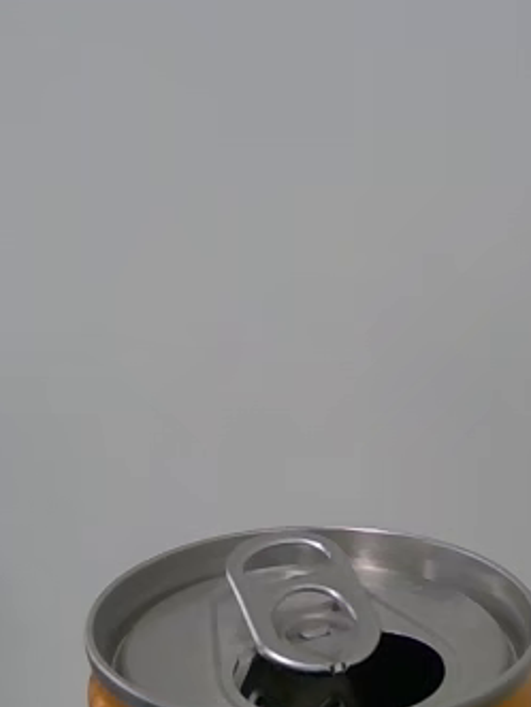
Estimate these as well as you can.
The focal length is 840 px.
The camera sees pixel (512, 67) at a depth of 350 mm.
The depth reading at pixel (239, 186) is 438 mm.
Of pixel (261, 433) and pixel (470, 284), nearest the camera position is pixel (470, 284).
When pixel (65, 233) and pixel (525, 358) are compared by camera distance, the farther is pixel (65, 233).
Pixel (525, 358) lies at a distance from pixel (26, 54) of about 361 mm.
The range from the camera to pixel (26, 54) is 532 mm.
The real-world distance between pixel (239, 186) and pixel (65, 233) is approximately 138 mm.
